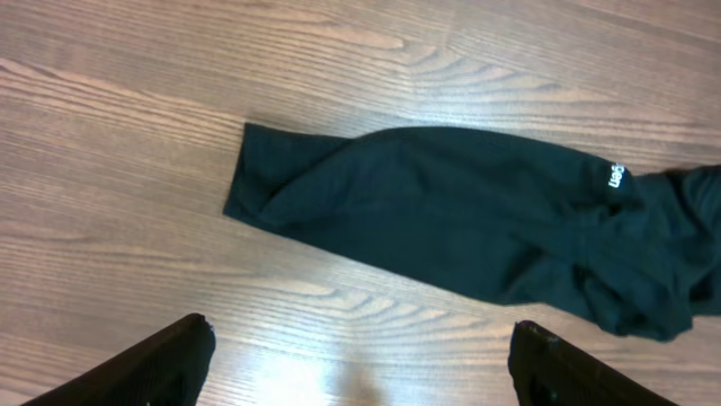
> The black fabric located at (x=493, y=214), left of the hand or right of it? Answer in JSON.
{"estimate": "right"}
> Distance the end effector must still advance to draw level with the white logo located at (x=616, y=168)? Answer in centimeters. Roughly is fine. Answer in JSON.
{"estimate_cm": 31}
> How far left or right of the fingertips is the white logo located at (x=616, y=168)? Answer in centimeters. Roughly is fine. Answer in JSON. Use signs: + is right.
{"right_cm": 28}
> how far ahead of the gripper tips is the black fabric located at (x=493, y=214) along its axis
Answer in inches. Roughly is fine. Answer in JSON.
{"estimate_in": 12}
